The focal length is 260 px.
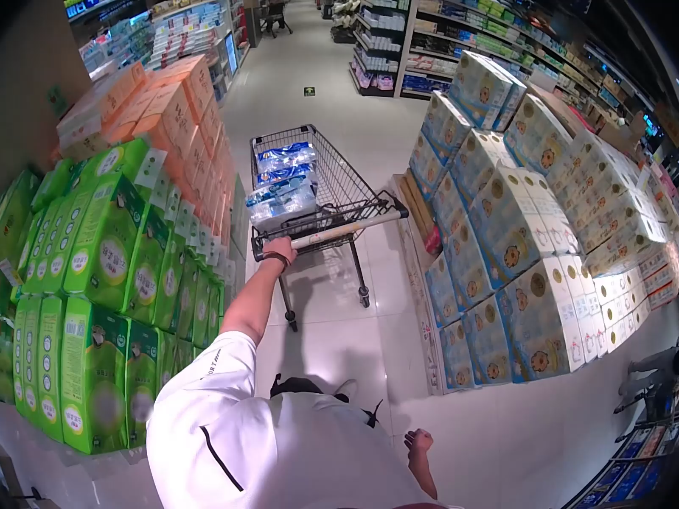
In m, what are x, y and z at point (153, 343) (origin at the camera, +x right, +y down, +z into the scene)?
(-0.502, 0.237, 0.544)

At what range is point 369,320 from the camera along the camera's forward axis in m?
1.623

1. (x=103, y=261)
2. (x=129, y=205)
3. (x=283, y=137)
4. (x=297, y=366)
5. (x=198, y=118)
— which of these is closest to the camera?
(x=103, y=261)

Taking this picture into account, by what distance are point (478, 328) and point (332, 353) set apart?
0.885m

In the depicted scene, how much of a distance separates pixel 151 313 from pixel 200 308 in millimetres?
359

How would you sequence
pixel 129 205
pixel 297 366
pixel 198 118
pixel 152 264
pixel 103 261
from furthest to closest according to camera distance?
1. pixel 297 366
2. pixel 198 118
3. pixel 152 264
4. pixel 129 205
5. pixel 103 261

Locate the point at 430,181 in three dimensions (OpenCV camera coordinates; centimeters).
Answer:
(54.8, -44.1, 147.3)

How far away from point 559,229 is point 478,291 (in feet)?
1.435

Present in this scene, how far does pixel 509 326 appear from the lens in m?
0.768

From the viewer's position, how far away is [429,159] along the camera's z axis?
4.661 ft

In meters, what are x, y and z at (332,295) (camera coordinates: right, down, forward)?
(-0.045, 0.263, 1.685)

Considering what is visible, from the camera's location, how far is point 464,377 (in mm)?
1082

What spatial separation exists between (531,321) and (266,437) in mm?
823

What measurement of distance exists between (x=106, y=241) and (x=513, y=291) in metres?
1.186

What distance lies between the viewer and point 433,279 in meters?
1.426

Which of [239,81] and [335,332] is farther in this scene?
[239,81]

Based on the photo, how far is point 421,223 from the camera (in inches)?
64.27

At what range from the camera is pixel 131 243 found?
0.518 m

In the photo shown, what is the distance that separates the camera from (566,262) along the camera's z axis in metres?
0.604

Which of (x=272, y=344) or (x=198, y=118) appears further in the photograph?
(x=272, y=344)

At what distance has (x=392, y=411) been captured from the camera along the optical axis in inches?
53.28

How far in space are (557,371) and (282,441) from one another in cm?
78.3

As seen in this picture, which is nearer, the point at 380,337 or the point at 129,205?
the point at 129,205
